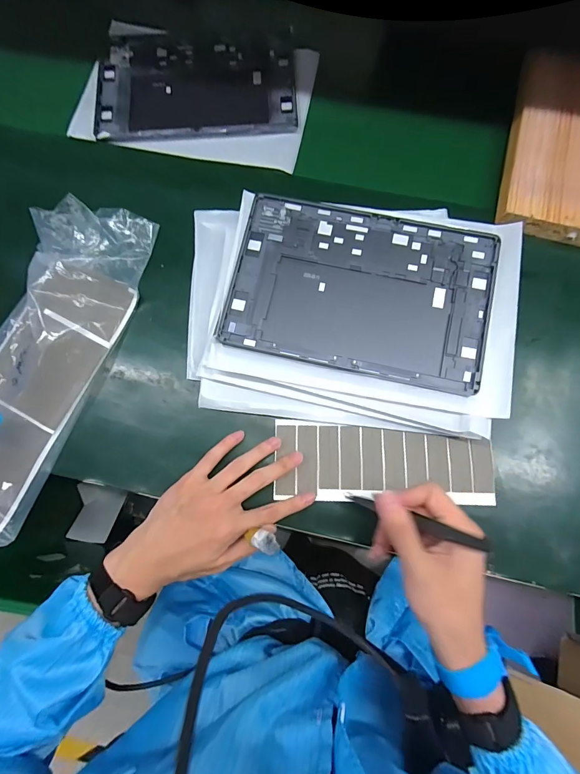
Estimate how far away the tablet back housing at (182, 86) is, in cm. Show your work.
Edges: (96, 90), (295, 79)
True size: about 26.1 cm
Size in pixels = sqrt((295 - 96)^2 + (90 - 79)^2) = 199 px
Focal length: about 360 px
Depth = focal length * true size / size in pixels = 360 * 26.1 / 199 = 47.2 cm
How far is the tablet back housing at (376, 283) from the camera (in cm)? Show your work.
Edges: (233, 269), (488, 319)
True size: about 26.4 cm
Size in pixels = sqrt((488 - 233)^2 + (319 - 269)^2) = 260 px
Depth = focal length * true size / size in pixels = 360 * 26.4 / 260 = 36.6 cm
